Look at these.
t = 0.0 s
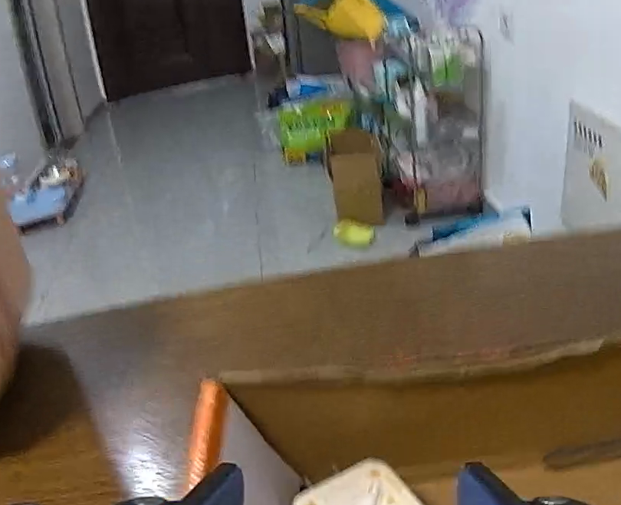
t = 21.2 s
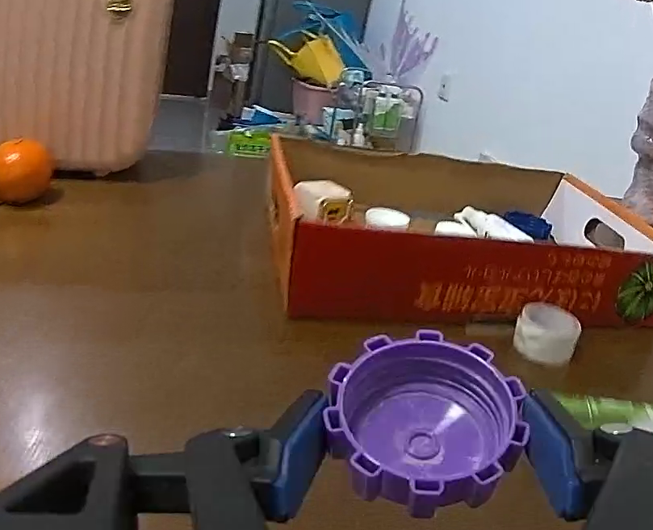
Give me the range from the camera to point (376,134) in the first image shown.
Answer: 7.3 ft
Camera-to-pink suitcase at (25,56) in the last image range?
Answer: 1.6 ft
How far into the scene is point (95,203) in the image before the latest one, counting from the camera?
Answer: 8.4 ft
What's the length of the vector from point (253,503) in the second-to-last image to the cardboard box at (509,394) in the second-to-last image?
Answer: 0.4 ft
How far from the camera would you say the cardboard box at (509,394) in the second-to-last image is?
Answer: 0.7 ft
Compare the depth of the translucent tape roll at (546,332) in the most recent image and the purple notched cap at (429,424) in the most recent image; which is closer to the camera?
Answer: The purple notched cap
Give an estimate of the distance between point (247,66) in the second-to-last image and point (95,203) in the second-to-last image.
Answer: 7.3 ft
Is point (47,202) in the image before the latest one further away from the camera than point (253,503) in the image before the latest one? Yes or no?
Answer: Yes
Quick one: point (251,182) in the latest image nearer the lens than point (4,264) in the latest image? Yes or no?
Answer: No
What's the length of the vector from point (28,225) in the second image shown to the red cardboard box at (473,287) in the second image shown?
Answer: 1.2 ft
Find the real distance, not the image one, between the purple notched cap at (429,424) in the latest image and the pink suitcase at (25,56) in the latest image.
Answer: 1.7 ft
